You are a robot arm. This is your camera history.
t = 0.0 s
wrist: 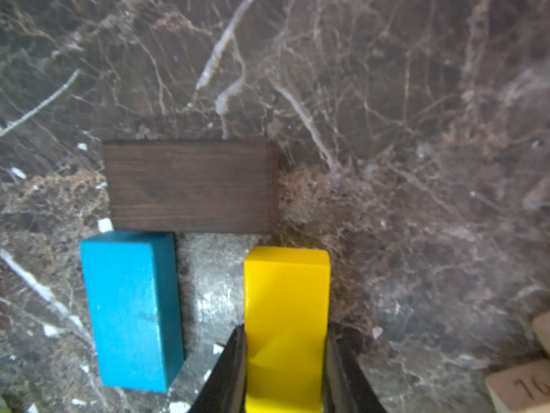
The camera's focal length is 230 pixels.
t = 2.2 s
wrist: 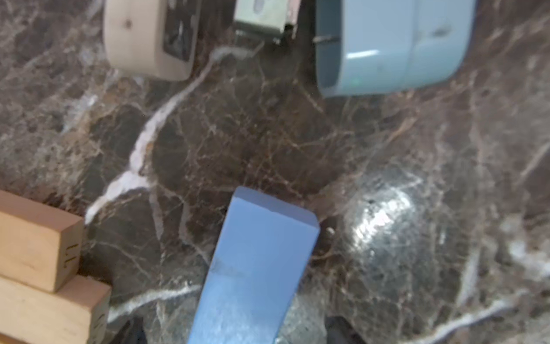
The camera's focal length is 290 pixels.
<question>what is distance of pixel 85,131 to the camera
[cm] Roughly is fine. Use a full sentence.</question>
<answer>Seen from the camera, pixel 85,131 lies at a depth of 10cm.</answer>
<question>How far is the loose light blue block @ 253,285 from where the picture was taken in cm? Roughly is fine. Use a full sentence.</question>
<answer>From the lens, the loose light blue block @ 253,285 is about 10cm away.</answer>
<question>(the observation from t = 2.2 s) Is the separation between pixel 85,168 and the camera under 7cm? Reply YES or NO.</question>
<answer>NO</answer>
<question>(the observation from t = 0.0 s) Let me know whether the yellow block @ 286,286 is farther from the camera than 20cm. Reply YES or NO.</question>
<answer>NO</answer>
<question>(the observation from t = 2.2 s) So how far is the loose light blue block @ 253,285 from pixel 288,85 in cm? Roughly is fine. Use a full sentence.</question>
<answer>The straight-line distance between the loose light blue block @ 253,285 and pixel 288,85 is 6cm.</answer>
